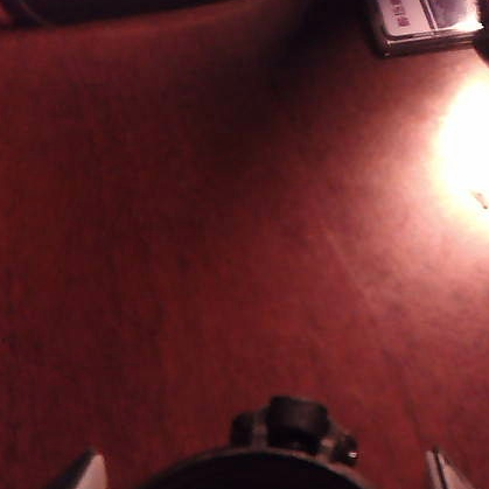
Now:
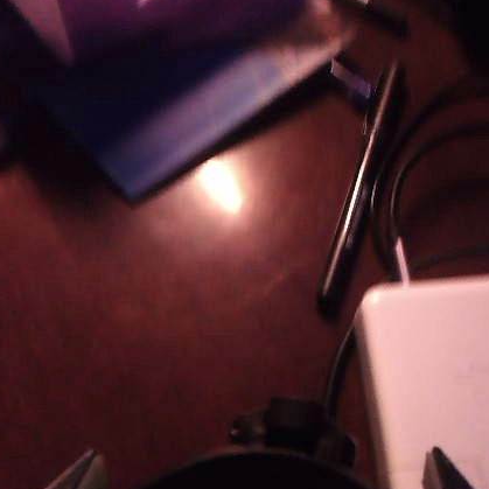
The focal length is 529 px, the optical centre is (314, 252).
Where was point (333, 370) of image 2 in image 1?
out of view
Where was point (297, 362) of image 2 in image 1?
out of view
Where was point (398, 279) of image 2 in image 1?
out of view
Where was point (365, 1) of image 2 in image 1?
out of view
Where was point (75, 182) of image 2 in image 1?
out of view
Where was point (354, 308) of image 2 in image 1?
out of view
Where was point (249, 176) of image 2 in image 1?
out of view
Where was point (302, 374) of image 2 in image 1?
out of view
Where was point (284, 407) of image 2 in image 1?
on the gripper
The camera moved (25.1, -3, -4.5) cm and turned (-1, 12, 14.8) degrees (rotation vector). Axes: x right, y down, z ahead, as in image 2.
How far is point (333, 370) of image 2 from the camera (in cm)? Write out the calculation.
In image 1: out of view, so can't triangulate
Estimated depth ≈ 21.2 cm
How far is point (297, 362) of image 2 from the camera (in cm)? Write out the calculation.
In image 1: out of view, so can't triangulate
Estimated depth ≈ 21.5 cm
